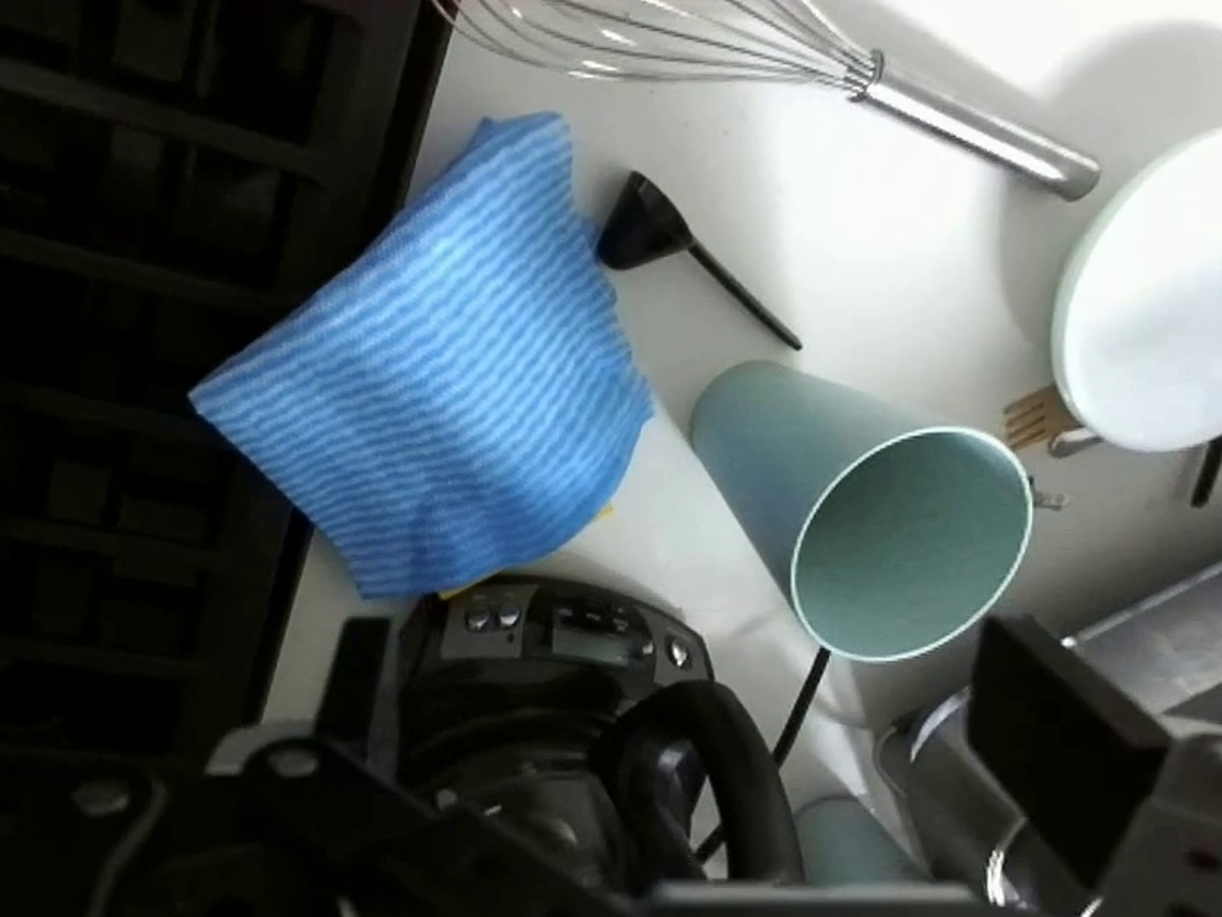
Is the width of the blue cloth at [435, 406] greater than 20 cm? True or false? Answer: False.
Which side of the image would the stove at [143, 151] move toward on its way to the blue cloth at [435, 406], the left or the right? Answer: right
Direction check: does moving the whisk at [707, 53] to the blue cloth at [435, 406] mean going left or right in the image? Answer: left
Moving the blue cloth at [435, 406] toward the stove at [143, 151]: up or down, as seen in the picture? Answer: up
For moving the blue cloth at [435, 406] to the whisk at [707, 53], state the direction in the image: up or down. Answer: up
